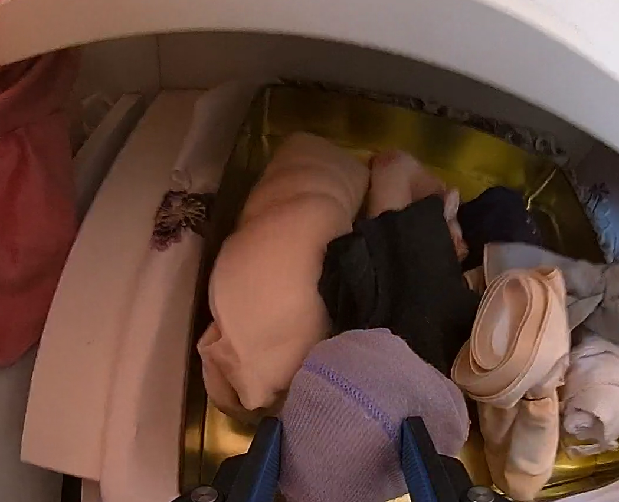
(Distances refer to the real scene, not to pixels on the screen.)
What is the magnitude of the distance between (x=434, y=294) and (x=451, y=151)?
0.708 feet

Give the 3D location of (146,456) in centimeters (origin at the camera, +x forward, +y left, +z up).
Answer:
(14.5, 8.3, -9.6)

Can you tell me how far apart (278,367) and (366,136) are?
231 millimetres

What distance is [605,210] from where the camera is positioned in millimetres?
324

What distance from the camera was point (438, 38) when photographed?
100mm

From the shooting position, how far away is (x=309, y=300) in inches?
5.64

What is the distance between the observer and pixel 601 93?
10.0 cm

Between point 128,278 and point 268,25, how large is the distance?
172 millimetres

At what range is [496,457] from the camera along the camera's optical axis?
0.498 ft

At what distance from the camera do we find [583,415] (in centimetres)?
14.2

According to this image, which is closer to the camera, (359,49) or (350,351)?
(350,351)

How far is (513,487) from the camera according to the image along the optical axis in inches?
5.36

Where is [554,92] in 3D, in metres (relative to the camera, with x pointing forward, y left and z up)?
(0.106, -0.089, 0.066)

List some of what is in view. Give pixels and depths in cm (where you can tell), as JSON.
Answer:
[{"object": "folded white cloth", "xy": [599, 398], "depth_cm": 13.8}, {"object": "gold tin", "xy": [408, 131], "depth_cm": 29.4}, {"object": "lilac sock", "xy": [355, 437], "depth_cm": 9.8}, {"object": "beige band", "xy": [520, 343]}, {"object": "curved white shelf", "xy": [349, 7]}, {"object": "peach roll", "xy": [278, 272], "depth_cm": 14.3}]

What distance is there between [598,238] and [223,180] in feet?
0.96

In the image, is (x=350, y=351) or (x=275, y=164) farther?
(x=275, y=164)

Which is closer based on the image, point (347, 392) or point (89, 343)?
point (347, 392)

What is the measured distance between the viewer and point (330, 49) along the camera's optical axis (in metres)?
0.32
